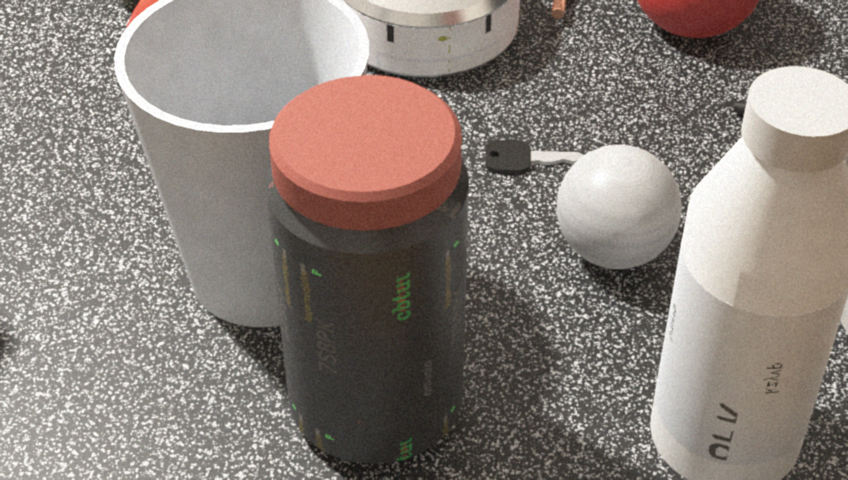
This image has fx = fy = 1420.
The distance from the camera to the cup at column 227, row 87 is 522 mm.
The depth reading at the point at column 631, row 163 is 518 mm.
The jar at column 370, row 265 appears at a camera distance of 406 mm.
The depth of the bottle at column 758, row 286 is 404 mm.
